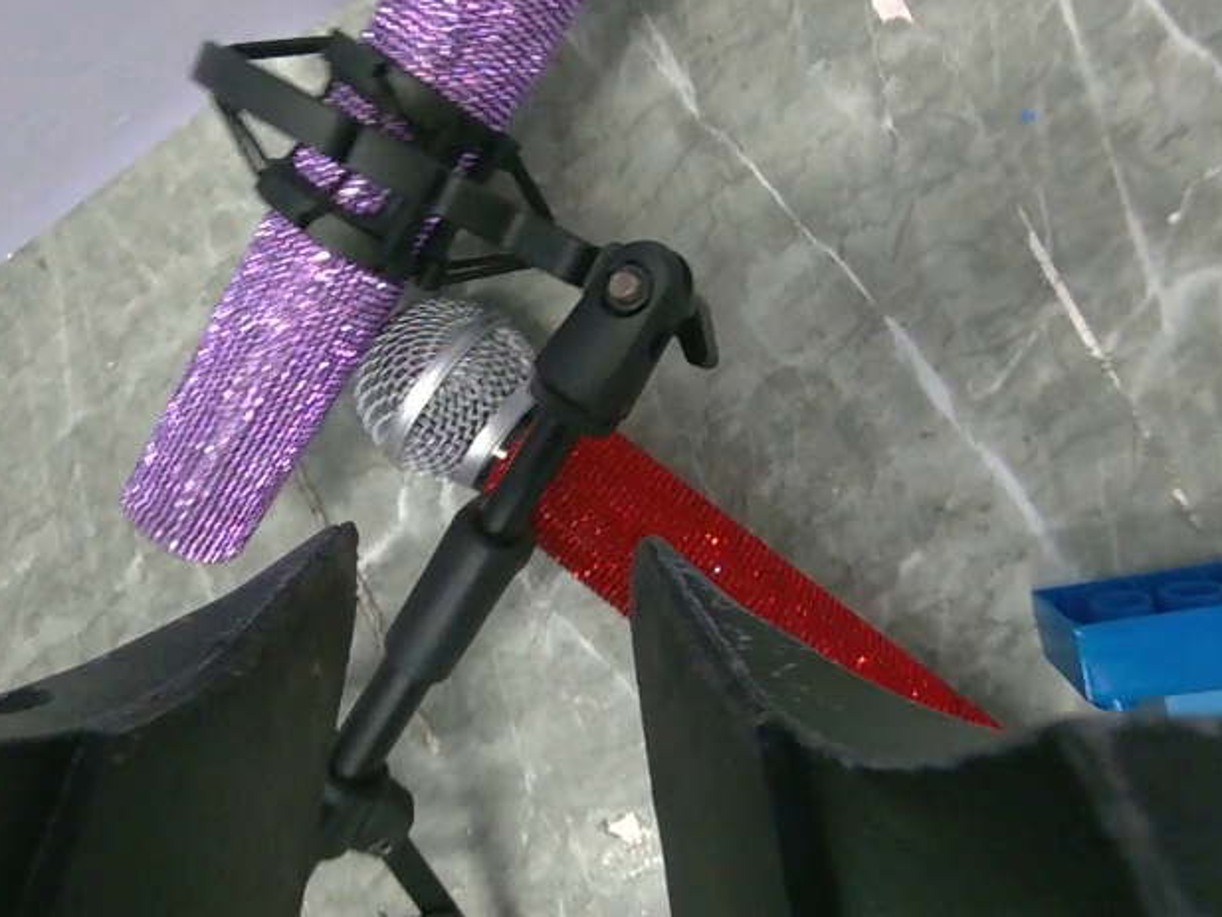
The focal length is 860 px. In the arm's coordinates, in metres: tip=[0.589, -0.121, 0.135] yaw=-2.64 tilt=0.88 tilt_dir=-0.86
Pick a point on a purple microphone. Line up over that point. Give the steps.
Purple microphone: pixel (470, 24)
Where the gripper would land: (578, 506)
Gap right in the picture ≈ -0.018 m
Gap up in the picture ≈ 0.109 m
Picture right, in the arm's axes = (cos(yaw), sin(yaw)) = (cos(-2.64), sin(-2.64)) = (-0.877, -0.481)
Picture up, in the arm's axes = (-sin(yaw), cos(yaw)) = (0.481, -0.877)
Move = gap right · picture right + gap up · picture up = -0.018 · (-0.877, -0.481) + 0.109 · (0.481, -0.877) = (0.068, -0.087) m
Goal = tip + move = (0.589, -0.121) + (0.068, -0.087) = (0.657, -0.208) m
Distance to move = √(0.068² + (-0.087)²) = 0.110 m
Already lined up (within 0.02 m)? 0.110 ≥ 0.02, so no
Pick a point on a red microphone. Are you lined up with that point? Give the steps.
Red microphone: pixel (452, 361)
Where the gripper would land: (578, 506)
Gap right in the picture ≈ -0.031 m
Gap up in the picture ≈ 0.037 m
Picture right, in the arm's axes = (cos(yaw), sin(yaw)) = (cos(-2.64), sin(-2.64)) = (-0.877, -0.481)
Picture up, in the arm's axes = (-sin(yaw), cos(yaw)) = (0.481, -0.877)
Move = gap right · picture right + gap up · picture up = -0.031 · (-0.877, -0.481) + 0.037 · (0.481, -0.877) = (0.045, -0.018) m
Goal = tip + move = (0.589, -0.121) + (0.045, -0.018) = (0.634, -0.139) m
Distance to move = √(0.045² + (-0.018)²) = 0.048 m
Lined up (within 0.02 m)? 0.048 ≥ 0.02, so no
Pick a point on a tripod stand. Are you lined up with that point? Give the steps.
Tripod stand: pixel (638, 311)
Where the gripper would land: (578, 506)
Gap right in the picture ≈ 0.020 m
Gap up in the picture ≈ 0.044 m
Picture right, in the arm's axes = (cos(yaw), sin(yaw)) = (cos(-2.64), sin(-2.64)) = (-0.877, -0.481)
Picture up, in the arm's axes = (-sin(yaw), cos(yaw)) = (0.481, -0.877)
Move = gap right · picture right + gap up · picture up = 0.020 · (-0.877, -0.481) + 0.044 · (0.481, -0.877) = (0.004, -0.048) m
Goal = tip + move = (0.589, -0.121) + (0.004, -0.048) = (0.593, -0.169) m
Distance to move = √(0.004² + (-0.048)²) = 0.048 m
Lined up (within 0.02 m)? 0.048 ≥ 0.02, so no
